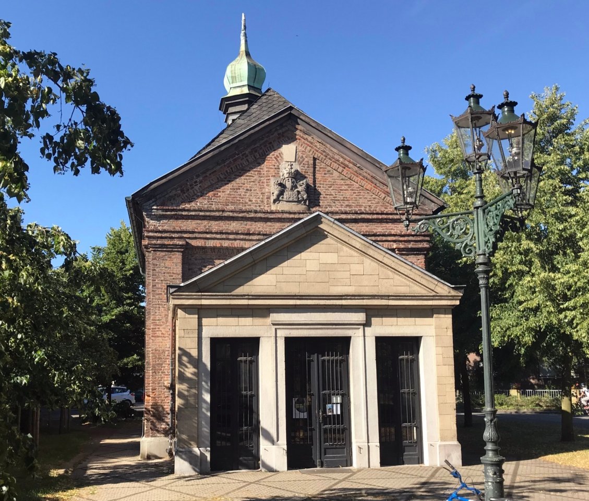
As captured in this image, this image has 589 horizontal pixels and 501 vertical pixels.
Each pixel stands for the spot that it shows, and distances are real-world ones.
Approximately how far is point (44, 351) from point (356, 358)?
6.48 meters

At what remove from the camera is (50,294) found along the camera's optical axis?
10656 millimetres

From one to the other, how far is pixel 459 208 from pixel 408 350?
12.2 metres

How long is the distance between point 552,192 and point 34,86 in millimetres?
15750

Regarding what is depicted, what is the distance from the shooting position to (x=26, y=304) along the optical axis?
8.69m

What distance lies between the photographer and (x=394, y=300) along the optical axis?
13336 millimetres

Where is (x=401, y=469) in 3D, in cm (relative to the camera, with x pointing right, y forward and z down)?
(217, 1266, 445)

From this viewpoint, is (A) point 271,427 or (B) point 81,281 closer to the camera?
(B) point 81,281

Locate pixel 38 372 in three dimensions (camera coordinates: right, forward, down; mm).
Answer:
(-2832, 6910, 1356)

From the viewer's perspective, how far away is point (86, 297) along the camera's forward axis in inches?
1127

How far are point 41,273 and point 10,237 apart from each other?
1.95m

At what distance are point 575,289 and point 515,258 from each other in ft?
6.12

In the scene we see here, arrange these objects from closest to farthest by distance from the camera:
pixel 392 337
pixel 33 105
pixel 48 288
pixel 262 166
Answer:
pixel 33 105
pixel 48 288
pixel 392 337
pixel 262 166

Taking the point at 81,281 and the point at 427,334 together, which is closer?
the point at 81,281

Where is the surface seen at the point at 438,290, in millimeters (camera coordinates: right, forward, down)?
(3135, 13578, 880)

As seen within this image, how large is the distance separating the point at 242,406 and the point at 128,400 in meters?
21.2

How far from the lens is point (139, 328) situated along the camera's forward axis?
32.4 m

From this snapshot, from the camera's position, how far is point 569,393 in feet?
59.1

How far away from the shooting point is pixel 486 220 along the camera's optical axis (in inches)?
318

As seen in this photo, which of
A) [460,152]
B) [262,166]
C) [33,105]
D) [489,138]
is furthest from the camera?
[460,152]

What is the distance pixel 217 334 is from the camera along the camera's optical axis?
42.1 feet

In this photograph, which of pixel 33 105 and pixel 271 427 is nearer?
pixel 33 105

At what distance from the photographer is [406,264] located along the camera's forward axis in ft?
44.5
